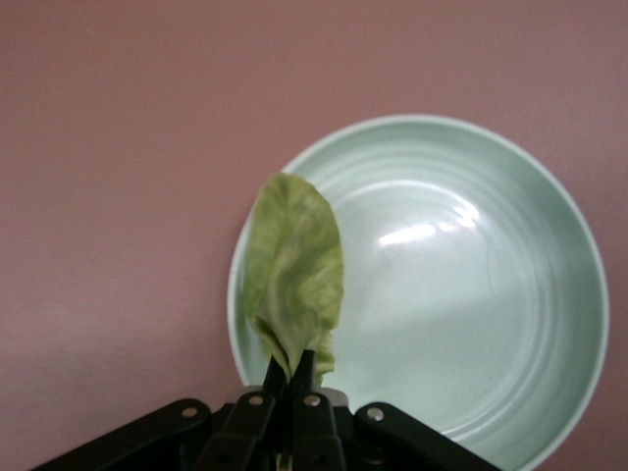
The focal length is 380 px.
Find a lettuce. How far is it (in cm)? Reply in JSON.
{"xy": [294, 274], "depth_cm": 17.8}
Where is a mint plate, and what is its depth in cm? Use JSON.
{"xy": [471, 294], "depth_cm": 20.3}
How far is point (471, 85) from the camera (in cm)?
22.2
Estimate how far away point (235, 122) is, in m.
0.215
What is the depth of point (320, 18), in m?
0.223
